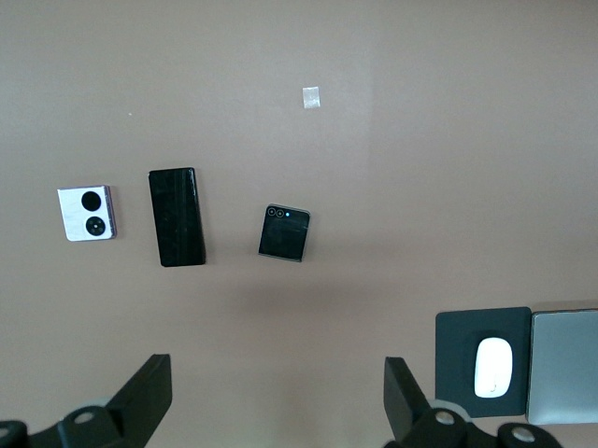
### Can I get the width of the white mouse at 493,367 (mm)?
It's about 61 mm across.

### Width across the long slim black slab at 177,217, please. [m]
Best guess: 0.075 m.

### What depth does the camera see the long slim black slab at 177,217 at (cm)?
The depth is 57.2 cm.

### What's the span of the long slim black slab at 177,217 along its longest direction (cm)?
Around 15.4 cm long.

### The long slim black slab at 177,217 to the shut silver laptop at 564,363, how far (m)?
Around 0.692 m.

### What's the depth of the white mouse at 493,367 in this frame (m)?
The depth is 0.611 m.

